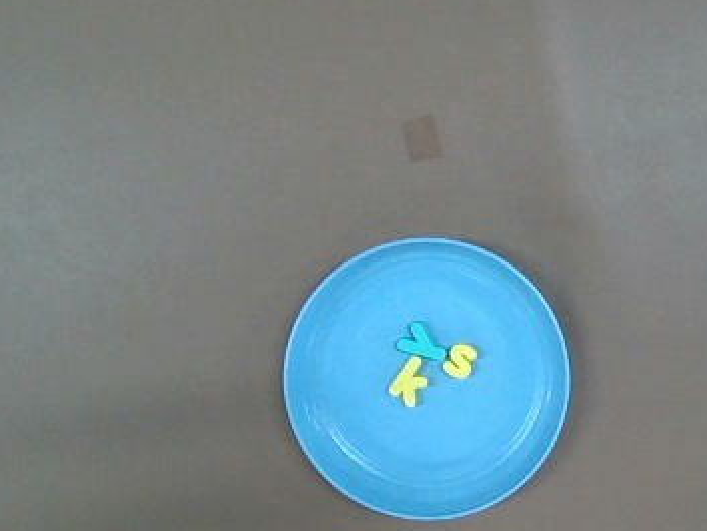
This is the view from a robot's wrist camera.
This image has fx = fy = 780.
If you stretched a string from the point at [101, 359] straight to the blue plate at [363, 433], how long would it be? Around 19.9 centimetres
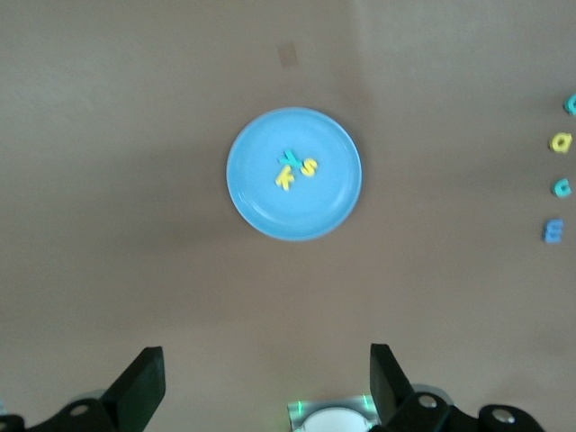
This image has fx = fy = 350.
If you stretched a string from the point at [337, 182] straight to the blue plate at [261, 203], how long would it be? Around 12.1 centimetres
